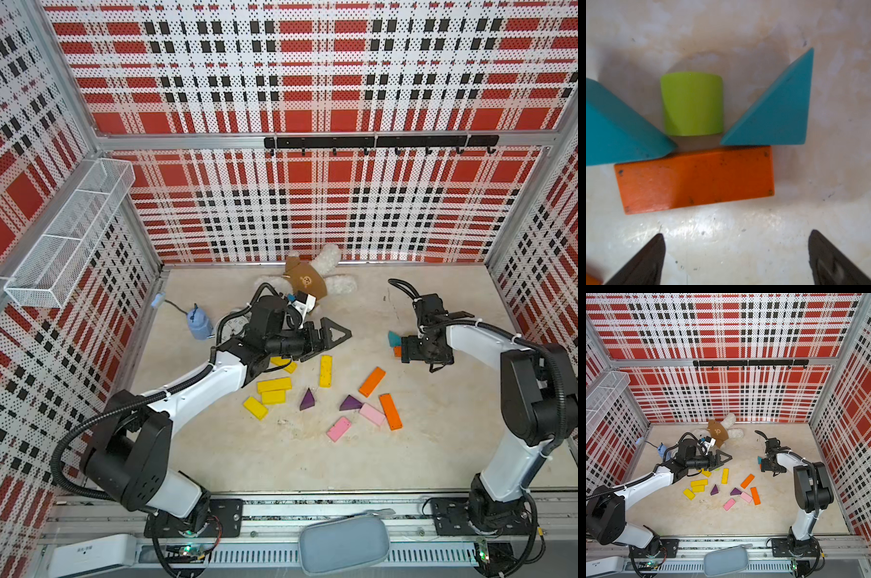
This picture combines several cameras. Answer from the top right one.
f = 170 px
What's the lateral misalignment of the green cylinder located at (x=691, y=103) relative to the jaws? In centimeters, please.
left by 2.2

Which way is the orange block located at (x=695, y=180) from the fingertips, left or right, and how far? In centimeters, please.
left by 2.2

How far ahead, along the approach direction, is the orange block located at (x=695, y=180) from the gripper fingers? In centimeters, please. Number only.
1.8

